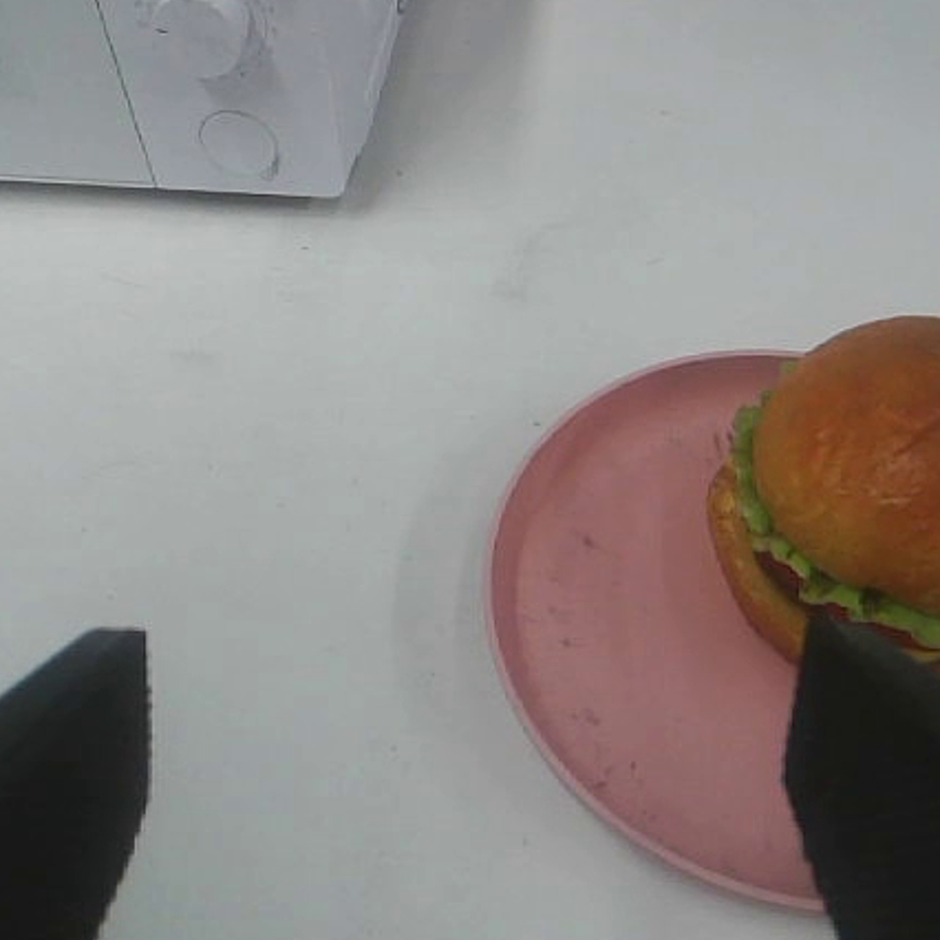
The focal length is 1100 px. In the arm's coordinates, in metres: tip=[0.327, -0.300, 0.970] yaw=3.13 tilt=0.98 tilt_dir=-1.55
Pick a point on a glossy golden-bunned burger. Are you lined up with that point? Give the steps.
Glossy golden-bunned burger: at (925, 495)
Spot straight below the gripper: below the picture
Error right in the picture ≈ 0.128 m
Error up in the picture ≈ 0.119 m
Picture right, in the arm's axes = (cos(yaw), sin(yaw)) = (cos(3.13), sin(3.13)) = (-1.000, 0.012)
Picture up, in the arm's axes = (-sin(yaw), cos(yaw)) = (-0.012, -1.000)
Move = error right × picture right + error up × picture up = 0.128 × (-1.000, 0.012) + 0.119 × (-0.012, -1.000) = (-0.129, -0.117) m
New position = tip + move = (0.327, -0.300) + (-0.129, -0.117) = (0.198, -0.417) m
Length of the move = √((-0.129)² + (-0.117)²) = 0.174 m
Lined up (within 0.02 m)? 0.174 ≥ 0.02, so no
